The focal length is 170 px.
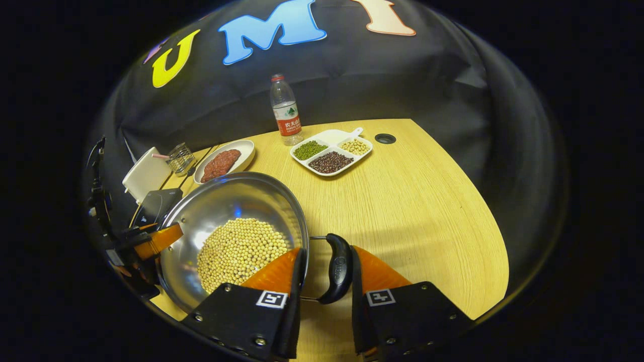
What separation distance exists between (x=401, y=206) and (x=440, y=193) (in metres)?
0.086

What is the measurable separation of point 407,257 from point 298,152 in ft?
1.071

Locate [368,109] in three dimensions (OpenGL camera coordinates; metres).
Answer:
(0.145, 0.276, -0.457)

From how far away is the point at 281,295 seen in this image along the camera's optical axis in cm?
6.6

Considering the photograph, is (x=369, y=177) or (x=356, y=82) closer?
(x=369, y=177)

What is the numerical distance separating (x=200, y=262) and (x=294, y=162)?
1.008 feet

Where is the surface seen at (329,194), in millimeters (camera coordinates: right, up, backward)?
(11, -18, -275)

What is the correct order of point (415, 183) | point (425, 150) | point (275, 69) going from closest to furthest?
point (415, 183)
point (425, 150)
point (275, 69)

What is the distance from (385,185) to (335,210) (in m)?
0.100

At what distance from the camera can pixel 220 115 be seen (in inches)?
18.31

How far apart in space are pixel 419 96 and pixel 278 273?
0.604m

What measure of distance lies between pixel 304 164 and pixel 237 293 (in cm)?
28.8

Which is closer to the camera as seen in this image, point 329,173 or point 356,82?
point 329,173

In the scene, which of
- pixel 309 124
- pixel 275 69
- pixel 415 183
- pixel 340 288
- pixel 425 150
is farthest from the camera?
pixel 309 124

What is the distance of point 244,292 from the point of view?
0.205ft

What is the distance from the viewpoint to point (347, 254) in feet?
0.390

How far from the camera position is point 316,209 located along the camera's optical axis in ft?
0.838

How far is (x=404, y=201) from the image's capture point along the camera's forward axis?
23.5 cm

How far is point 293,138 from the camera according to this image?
1.353 feet

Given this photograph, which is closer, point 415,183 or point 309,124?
point 415,183

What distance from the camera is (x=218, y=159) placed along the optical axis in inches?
15.59

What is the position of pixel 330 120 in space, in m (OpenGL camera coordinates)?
(0.024, 0.242, -0.499)

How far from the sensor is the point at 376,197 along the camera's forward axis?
25.2cm
